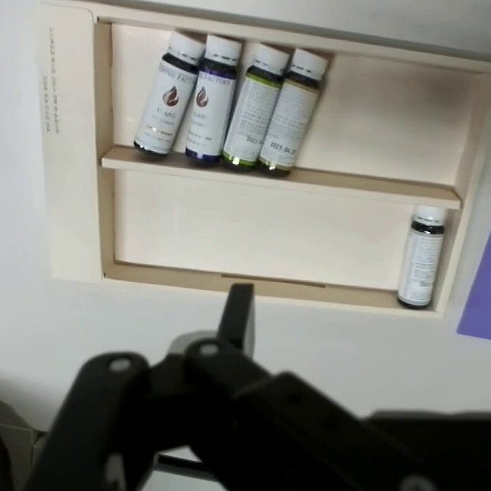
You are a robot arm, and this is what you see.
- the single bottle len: 7.7 cm
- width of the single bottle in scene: 2.4 cm
